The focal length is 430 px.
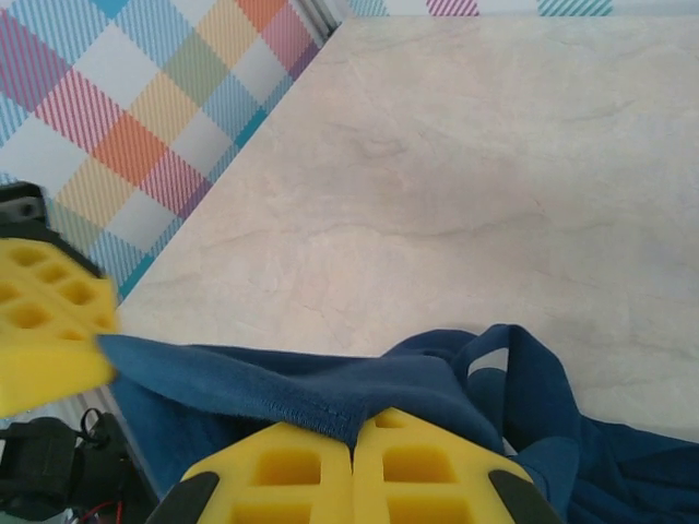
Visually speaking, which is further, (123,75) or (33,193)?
(123,75)

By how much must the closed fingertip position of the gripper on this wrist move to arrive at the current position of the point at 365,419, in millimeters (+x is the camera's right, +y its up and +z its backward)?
(2, 6, 14)

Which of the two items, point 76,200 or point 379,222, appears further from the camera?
point 76,200

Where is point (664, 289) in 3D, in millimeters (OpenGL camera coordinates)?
(252, -21, -335)

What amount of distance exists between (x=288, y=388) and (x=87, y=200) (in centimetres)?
71.9

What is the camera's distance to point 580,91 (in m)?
0.460

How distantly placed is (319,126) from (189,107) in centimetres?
24.0

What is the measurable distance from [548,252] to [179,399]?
370mm

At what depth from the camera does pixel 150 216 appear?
2.461 feet

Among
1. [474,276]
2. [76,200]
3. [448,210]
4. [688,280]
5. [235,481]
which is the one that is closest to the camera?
[235,481]

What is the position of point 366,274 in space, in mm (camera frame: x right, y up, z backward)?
(25, -12, -487)

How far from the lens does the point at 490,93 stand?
0.523 metres

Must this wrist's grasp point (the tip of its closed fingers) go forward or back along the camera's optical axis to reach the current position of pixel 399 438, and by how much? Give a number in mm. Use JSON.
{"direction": "back", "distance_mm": 20}

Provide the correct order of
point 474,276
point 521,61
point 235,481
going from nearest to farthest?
point 235,481 → point 474,276 → point 521,61

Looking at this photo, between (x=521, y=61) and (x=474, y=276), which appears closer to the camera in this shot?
(x=474, y=276)

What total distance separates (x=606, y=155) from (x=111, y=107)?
666 mm

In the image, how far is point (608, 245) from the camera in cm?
37.2

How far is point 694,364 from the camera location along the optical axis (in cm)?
30.4

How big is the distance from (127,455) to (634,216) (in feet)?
2.003

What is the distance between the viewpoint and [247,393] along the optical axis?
89 mm

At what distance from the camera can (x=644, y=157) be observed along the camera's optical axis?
39.1 cm

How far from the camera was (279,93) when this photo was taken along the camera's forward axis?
83.5 cm

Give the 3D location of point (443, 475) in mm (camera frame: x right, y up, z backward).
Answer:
(16, -34, -69)

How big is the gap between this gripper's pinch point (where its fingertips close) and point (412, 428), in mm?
20

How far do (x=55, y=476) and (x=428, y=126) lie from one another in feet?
1.876

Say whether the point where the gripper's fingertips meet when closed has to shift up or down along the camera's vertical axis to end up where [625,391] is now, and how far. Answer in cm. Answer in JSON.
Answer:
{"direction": "down", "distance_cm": 6.0}

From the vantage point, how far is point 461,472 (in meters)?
0.063
